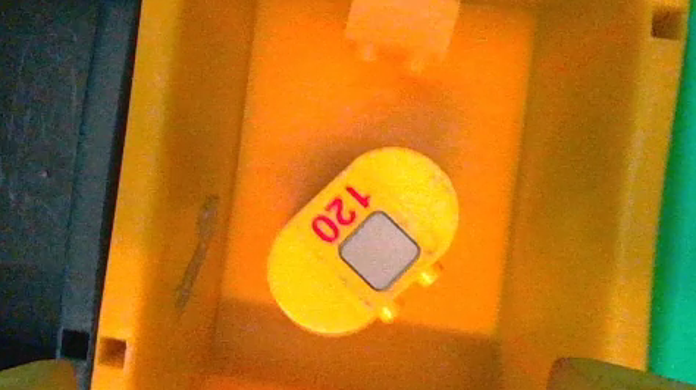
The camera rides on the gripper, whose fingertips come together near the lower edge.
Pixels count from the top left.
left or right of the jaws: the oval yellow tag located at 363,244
right
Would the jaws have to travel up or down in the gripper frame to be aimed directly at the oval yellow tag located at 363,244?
down
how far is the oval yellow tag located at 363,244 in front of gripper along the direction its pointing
approximately 7.6cm
